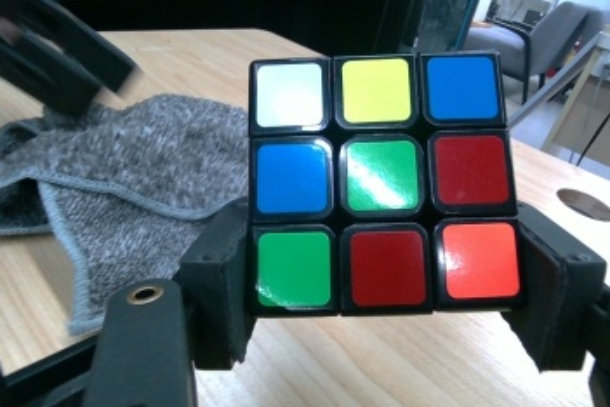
To reach the colour cube located at column 383, row 225, the grey furry cloth located at column 115, row 178 would have to move horizontally in the image, toward the right.
Camera depth of the grey furry cloth located at column 115, row 178 relative to the colour cube located at column 383, row 225: farther.
